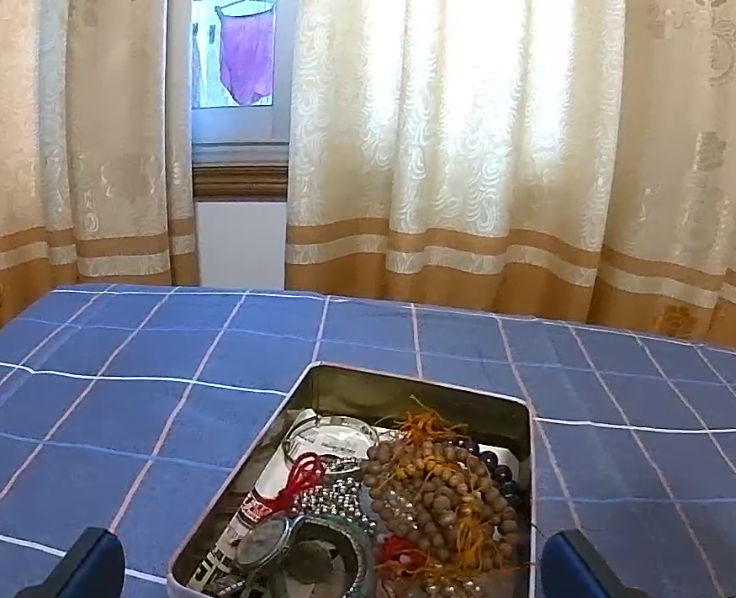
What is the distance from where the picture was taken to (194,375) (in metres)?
0.395

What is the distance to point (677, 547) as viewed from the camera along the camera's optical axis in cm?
25.7

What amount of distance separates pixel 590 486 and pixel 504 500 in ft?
0.370

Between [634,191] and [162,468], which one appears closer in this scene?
[162,468]

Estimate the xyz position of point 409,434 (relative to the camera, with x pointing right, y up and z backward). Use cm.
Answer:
(2.2, -7.0, -26.3)

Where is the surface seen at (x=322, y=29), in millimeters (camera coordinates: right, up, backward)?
(-62, 423, -727)

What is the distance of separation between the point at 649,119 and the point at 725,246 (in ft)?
0.917

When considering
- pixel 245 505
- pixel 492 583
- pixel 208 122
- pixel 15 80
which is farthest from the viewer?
pixel 208 122

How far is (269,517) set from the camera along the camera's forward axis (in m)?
0.239

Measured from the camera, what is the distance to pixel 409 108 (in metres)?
0.756

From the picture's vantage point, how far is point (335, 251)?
893 mm

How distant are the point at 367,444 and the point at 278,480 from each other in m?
0.072

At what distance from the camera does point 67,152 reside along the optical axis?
719 millimetres

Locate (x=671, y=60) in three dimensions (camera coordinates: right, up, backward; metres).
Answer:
(0.549, 0.455, -0.753)

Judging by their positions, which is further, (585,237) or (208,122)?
(208,122)

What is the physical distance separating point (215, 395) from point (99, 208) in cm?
54.7

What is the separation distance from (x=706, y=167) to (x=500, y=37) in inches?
17.68

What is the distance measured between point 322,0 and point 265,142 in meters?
0.328

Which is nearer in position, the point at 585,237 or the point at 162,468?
the point at 162,468

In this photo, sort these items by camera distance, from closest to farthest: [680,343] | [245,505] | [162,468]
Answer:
[245,505] < [162,468] < [680,343]

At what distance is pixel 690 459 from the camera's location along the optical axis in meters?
0.347

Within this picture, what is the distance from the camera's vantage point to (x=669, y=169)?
32.26 inches

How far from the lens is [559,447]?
35.0 centimetres
